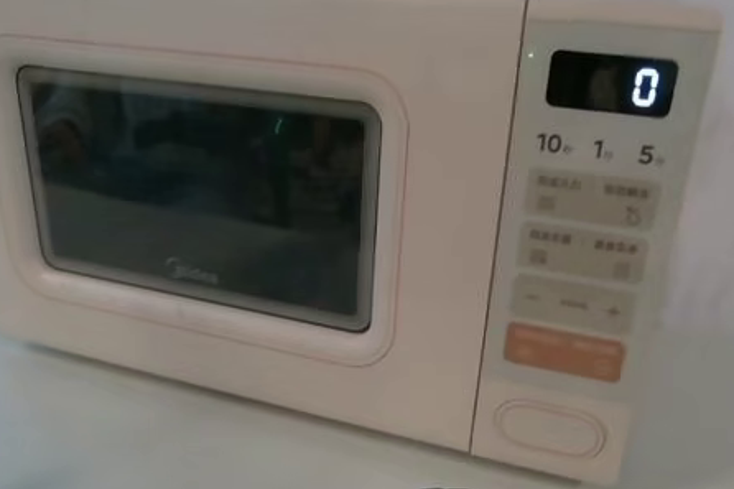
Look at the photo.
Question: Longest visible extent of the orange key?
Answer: Somewhere around 5.8 centimetres.

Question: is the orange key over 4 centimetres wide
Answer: No

